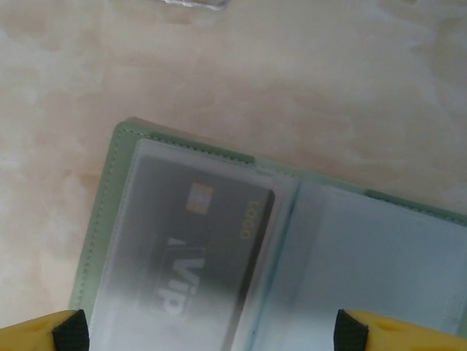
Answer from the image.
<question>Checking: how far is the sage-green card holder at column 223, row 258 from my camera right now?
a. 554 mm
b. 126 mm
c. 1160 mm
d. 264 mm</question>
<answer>b.</answer>
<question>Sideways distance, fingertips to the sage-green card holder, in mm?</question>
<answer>Right 5 mm</answer>
